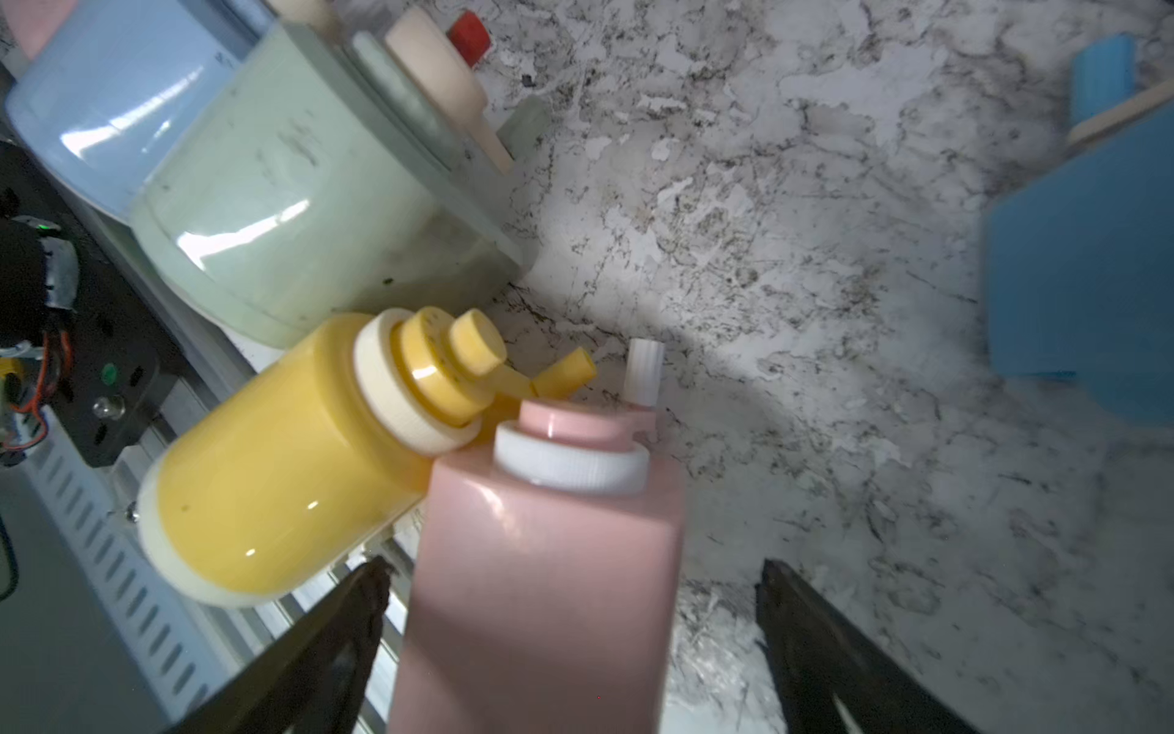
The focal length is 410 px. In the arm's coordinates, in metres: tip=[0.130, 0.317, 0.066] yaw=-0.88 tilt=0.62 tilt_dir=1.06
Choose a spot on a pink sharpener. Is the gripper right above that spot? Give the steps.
Pink sharpener: at (539, 604)
Spot straight below the gripper: (574, 590)
Error right in the image ≈ -0.003 m
Error up in the image ≈ 0.005 m (measured parallel to the ground, though from here the point appears below the landing spot)
Image right, in the arm's axes = (cos(yaw), sin(yaw)) = (cos(-0.88), sin(-0.88)) = (0.637, -0.771)
Image up, in the arm's axes = (-sin(yaw), cos(yaw)) = (0.771, 0.637)
Move = error right × image right + error up × image up = -0.003 × (0.637, -0.771) + 0.005 × (0.771, 0.637) = (0.002, 0.005) m
New position = tip + move = (0.130, 0.317) + (0.002, 0.005) = (0.132, 0.322) m
Distance to move = √(0.002² + 0.005²) = 0.005 m
Lined up (within 0.02 m)? 0.005 < 0.02, so yes
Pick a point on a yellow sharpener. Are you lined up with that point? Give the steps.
Yellow sharpener: at (273, 457)
Spot straight below the gripper: (574, 590)
Error right in the image ≈ -0.055 m
Error up in the image ≈ 0.029 m
Image right, in the arm's axes = (cos(yaw), sin(yaw)) = (cos(-0.88), sin(-0.88)) = (0.637, -0.771)
Image up, in the arm's axes = (-sin(yaw), cos(yaw)) = (0.771, 0.637)
Move = error right × image right + error up × image up = -0.055 × (0.637, -0.771) + 0.029 × (0.771, 0.637) = (-0.013, 0.061) m
New position = tip + move = (0.130, 0.317) + (-0.013, 0.061) = (0.117, 0.378) m
Distance to move = √((-0.013)² + 0.061²) = 0.062 m
Lined up (within 0.02 m)? 0.062 ≥ 0.02, so no
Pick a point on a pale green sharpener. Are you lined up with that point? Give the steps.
Pale green sharpener: at (285, 203)
Spot straight below the gripper: (574, 590)
Error right in the image ≈ -0.056 m
Error up in the image ≈ 0.079 m
Image right, in the arm's axes = (cos(yaw), sin(yaw)) = (cos(-0.88), sin(-0.88)) = (0.637, -0.771)
Image up, in the arm's axes = (-sin(yaw), cos(yaw)) = (0.771, 0.637)
Move = error right × image right + error up × image up = -0.056 × (0.637, -0.771) + 0.079 × (0.771, 0.637) = (0.025, 0.093) m
New position = tip + move = (0.130, 0.317) + (0.025, 0.093) = (0.155, 0.410) m
Distance to move = √(0.025² + 0.093²) = 0.096 m
Lined up (within 0.02 m)? 0.096 ≥ 0.02, so no
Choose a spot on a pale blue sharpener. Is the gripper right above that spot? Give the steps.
Pale blue sharpener: at (108, 96)
Spot straight below the gripper: (574, 590)
Error right in the image ≈ -0.113 m
Error up in the image ≈ 0.109 m
Image right, in the arm's axes = (cos(yaw), sin(yaw)) = (cos(-0.88), sin(-0.88)) = (0.637, -0.771)
Image up, in the arm's axes = (-sin(yaw), cos(yaw)) = (0.771, 0.637)
Move = error right × image right + error up × image up = -0.113 × (0.637, -0.771) + 0.109 × (0.771, 0.637) = (0.012, 0.157) m
New position = tip + move = (0.130, 0.317) + (0.012, 0.157) = (0.142, 0.474) m
Distance to move = √(0.012² + 0.157²) = 0.157 m
Lined up (within 0.02 m)? 0.157 ≥ 0.02, so no
